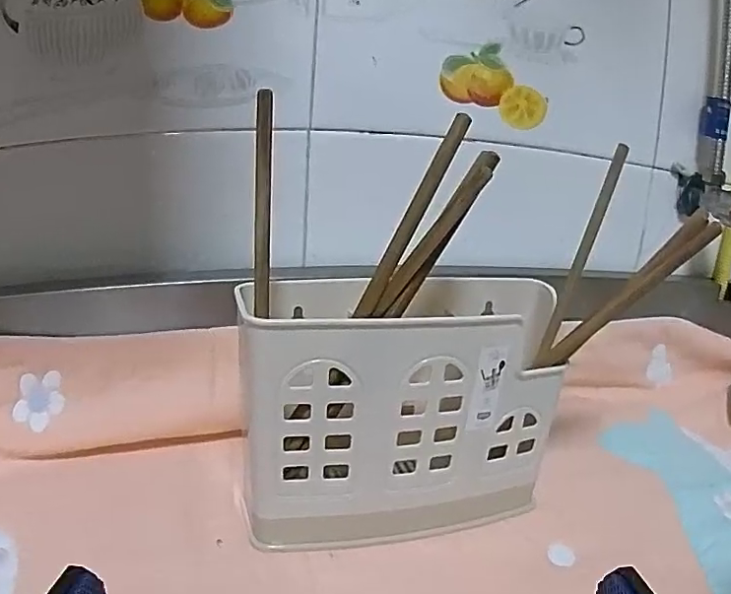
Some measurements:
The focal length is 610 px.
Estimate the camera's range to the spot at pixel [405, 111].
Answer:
45.9 cm
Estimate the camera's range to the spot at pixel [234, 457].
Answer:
41.5 cm
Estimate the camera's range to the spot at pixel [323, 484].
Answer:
32.2 cm
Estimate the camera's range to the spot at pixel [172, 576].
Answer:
29.8 cm
